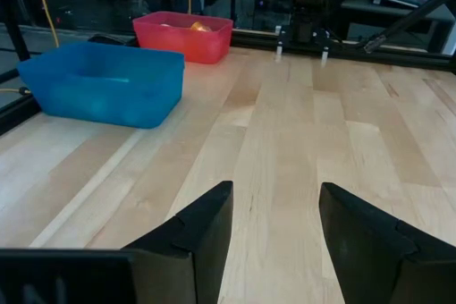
fingertip aim correction toward the blue bin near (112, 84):
7.0 in left, then 0.3 in up
fingertips to the blue bin along approach axis:
9.9 in
